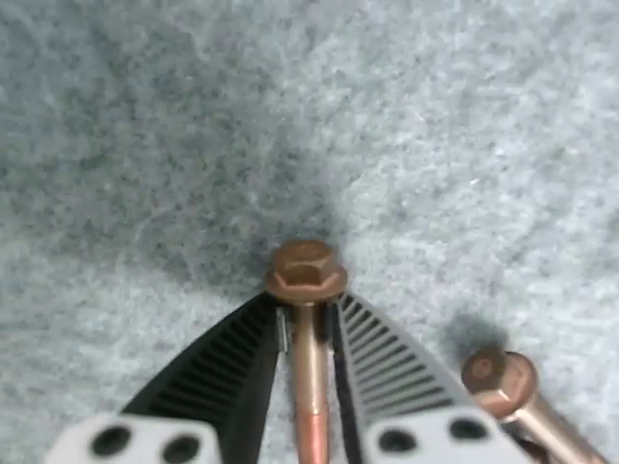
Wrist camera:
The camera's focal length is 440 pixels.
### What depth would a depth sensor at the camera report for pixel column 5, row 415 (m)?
Roughly 0.136 m

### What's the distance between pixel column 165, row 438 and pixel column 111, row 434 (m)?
Roughly 0.010 m

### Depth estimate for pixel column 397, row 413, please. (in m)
Roughly 0.081 m

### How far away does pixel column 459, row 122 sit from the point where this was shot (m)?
Roughly 0.106 m

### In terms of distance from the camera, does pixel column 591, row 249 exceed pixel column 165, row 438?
Yes

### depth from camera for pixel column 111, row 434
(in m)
Roughly 0.074 m

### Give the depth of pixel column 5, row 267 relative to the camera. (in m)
Roughly 0.122 m

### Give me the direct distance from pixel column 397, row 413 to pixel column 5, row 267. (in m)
Roughly 0.112 m

